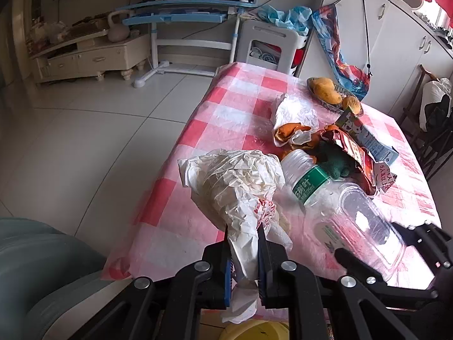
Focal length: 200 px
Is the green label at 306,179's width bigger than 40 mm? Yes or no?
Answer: No.
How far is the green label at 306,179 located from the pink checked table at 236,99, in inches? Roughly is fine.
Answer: 8 in.
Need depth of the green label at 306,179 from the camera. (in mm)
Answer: 179 mm.
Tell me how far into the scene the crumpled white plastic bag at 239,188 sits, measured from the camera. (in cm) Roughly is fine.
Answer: 11 cm.
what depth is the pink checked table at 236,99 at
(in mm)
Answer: 323 mm.
